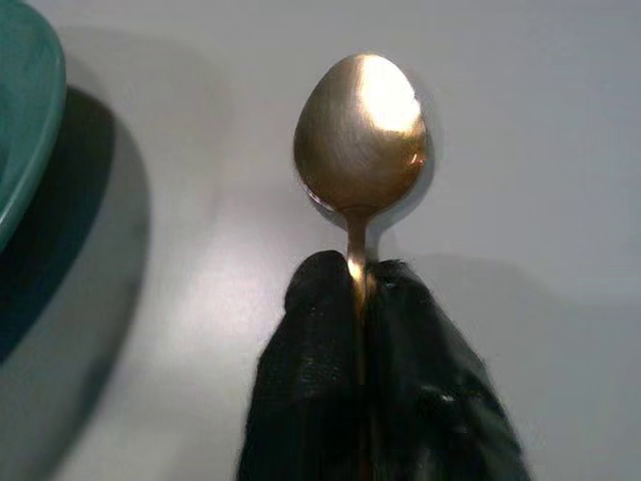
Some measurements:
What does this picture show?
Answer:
It shows a gold-coloured spoon with its handle between black gripper fingers over a pale surface, with part of a teal rounded object at the left.
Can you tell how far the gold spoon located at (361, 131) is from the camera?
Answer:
4.4 inches.
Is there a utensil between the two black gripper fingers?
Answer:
Yes, the handle of a spoon is between the fingers.
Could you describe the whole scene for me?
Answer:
Two black gripper fingers reach up from the bottom of the view around the handle of a shiny gold-toned spoon. The spoon is over a plain, pale surface with soft shadows and reflections. At the left edge, part of a teal, rounded dish-like object is visible, casting a dark shadow.
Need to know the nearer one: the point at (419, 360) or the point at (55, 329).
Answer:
The point at (419, 360).
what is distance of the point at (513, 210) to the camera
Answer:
4.5 inches.
